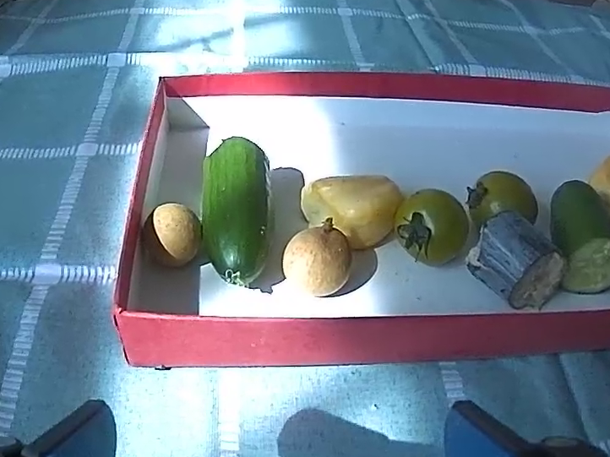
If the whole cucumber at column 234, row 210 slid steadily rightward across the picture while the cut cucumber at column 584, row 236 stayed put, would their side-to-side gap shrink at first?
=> yes
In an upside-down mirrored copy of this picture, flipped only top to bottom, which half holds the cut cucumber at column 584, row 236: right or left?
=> right
